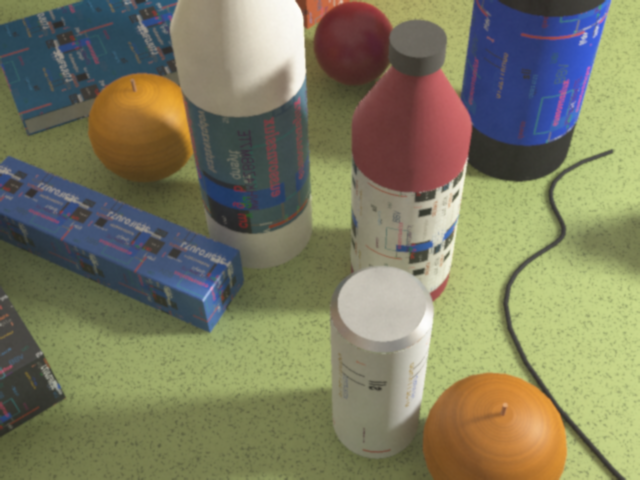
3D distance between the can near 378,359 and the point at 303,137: 17.5cm
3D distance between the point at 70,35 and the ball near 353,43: 24.9cm
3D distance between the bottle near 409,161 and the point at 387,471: 18.9cm
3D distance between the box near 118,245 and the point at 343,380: 20.2cm
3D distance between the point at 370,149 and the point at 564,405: 21.0cm
